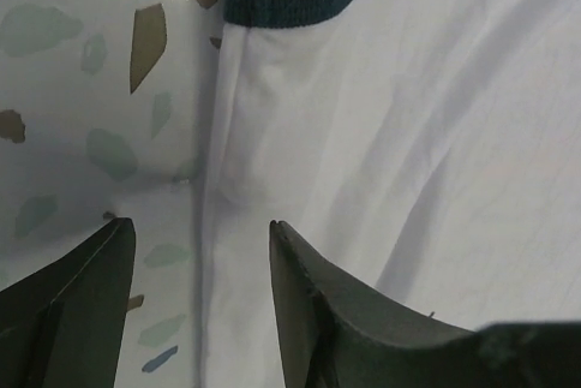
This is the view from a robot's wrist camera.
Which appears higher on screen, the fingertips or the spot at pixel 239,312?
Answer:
In the picture, the fingertips appear higher than the spot at pixel 239,312.
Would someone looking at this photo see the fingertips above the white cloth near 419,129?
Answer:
No.
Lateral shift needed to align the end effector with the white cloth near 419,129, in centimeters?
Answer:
Looks like 9.7 centimeters to the right.
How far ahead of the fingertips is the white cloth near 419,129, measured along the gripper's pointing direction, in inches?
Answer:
Close to 2.7 inches.
